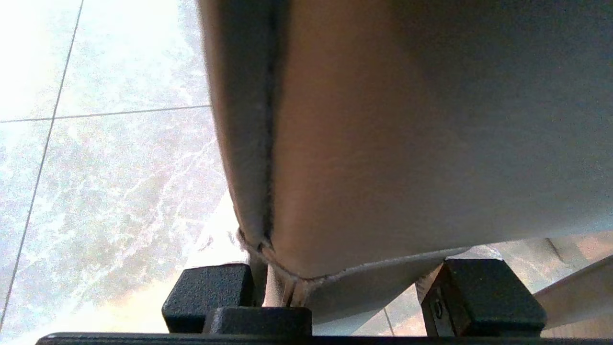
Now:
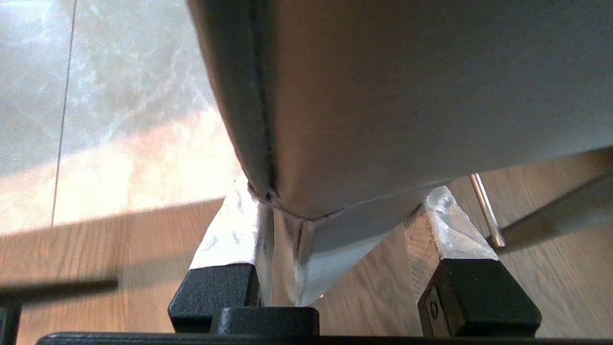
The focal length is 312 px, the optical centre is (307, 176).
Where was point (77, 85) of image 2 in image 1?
[37, 234]
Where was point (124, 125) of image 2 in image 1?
[92, 289]
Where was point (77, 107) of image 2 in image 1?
[33, 266]
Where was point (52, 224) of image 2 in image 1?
out of view
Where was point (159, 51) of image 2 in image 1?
[144, 186]
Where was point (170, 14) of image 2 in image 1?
[161, 139]
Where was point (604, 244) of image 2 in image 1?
out of view
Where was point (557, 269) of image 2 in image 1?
out of view
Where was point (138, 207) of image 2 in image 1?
out of view
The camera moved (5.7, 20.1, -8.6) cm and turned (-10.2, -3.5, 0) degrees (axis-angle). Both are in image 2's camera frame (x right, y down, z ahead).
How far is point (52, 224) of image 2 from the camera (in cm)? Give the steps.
Match in image 1: out of view, so can't triangulate
Depth by eye ≈ 55.8 cm
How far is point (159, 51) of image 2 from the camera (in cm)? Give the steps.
Match in image 1: (144, 186)
Lens distortion: small
With the camera's turn undone = (144, 186) rotated by (10.2, 3.5, 0) degrees = (166, 131)
Parallax in y = 131 - 51 = 80 px
Pixels from centre = 131 - 176 = -45 px
Depth = (focal length · move down - pixels from centre · move ahead) / parallax = (312 · 20.1 - (-45) · (-8.6)) / 80 = (6271.2 - 387) / 80 = 5884.2 / 80 = 73.6 cm
